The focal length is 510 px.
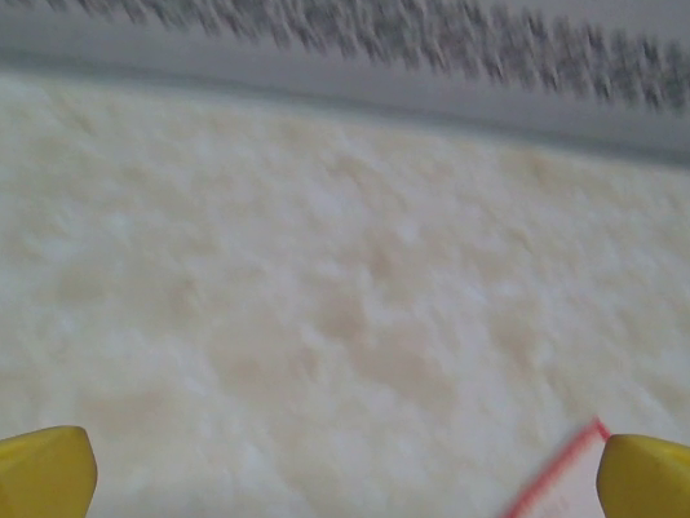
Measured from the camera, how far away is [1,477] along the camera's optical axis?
71 millimetres

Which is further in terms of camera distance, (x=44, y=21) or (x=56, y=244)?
(x=44, y=21)

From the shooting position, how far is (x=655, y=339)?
0.412m

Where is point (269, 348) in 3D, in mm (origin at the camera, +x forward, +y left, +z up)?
(332, 50, -58)

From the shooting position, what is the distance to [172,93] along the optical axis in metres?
0.445

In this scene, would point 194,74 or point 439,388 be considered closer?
point 439,388

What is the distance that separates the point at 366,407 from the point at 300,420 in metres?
0.044

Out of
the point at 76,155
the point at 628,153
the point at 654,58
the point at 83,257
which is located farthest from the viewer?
the point at 628,153

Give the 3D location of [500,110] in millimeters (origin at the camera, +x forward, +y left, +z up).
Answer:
(519, -158, 151)

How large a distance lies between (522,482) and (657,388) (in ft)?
0.485

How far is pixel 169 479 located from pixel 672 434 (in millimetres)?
348

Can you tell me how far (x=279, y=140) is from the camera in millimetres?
436

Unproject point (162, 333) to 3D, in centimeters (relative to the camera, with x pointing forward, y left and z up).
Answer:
(32.1, 11.6, -4.8)

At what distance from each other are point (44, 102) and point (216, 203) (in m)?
0.164

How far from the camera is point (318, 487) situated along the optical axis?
292mm

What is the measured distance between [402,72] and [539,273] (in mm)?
222

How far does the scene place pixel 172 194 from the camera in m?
0.380

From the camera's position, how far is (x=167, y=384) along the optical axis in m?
0.305

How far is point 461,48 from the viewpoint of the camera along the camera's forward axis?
0.462 meters

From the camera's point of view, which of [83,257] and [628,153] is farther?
[628,153]

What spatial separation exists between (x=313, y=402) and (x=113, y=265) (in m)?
0.162

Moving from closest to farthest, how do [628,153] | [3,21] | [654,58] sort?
[3,21], [654,58], [628,153]

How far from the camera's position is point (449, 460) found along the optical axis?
1.045 ft
